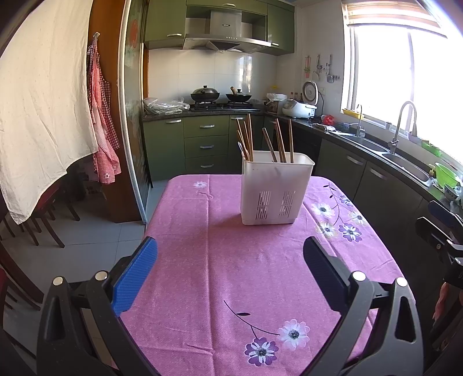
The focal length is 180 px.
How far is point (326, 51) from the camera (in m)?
1.261
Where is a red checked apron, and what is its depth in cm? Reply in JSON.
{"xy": [103, 121], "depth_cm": 85.5}
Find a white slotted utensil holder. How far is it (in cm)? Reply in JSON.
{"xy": [275, 191], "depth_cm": 35.3}
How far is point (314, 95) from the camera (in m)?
1.441
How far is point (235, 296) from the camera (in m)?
0.255
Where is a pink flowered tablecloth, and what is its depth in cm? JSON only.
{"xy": [231, 260], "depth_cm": 31.8}
